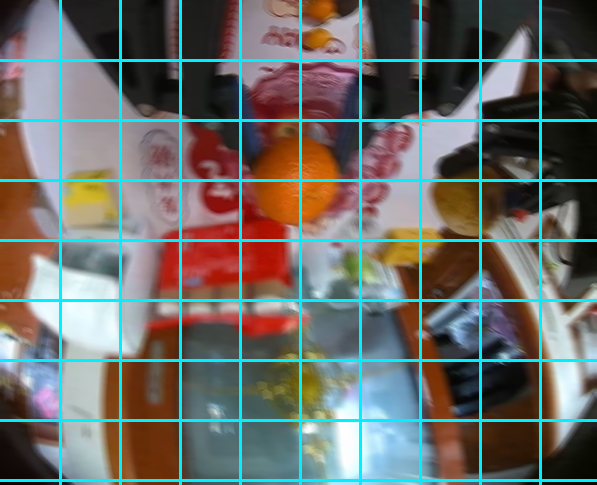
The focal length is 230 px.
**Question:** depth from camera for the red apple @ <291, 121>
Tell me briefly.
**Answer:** 288mm or so.

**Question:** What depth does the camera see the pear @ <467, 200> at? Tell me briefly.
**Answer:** I'd say 138mm.

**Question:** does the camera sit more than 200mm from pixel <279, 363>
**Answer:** yes

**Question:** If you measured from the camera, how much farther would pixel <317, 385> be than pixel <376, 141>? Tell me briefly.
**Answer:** It's 93mm farther away.

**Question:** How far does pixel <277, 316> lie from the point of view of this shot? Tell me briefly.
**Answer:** It's about 377mm away.

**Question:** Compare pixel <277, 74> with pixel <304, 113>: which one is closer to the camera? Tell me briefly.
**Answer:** The nearer one is pixel <277, 74>.

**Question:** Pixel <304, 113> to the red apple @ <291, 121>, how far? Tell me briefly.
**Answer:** About 25mm apart.

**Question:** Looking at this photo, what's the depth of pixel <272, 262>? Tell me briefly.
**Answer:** Maybe 411mm.

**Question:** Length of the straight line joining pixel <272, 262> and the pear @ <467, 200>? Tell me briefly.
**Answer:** approx 336mm

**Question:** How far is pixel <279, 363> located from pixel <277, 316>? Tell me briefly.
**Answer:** 178mm or so.

